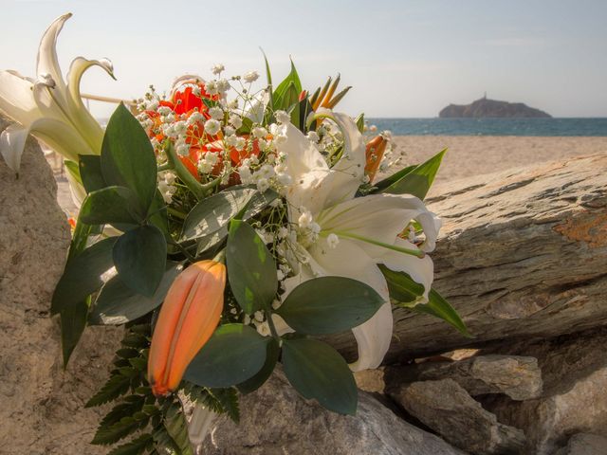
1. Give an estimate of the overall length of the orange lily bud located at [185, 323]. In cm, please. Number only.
9.3
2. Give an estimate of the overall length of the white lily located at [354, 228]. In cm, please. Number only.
18.6
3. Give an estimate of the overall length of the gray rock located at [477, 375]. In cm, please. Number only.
15.1
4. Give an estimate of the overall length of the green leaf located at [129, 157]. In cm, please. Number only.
7.6
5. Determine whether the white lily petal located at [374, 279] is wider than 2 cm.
yes
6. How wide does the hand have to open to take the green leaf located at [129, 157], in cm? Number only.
3.8
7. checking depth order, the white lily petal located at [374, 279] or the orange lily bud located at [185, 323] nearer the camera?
orange lily bud
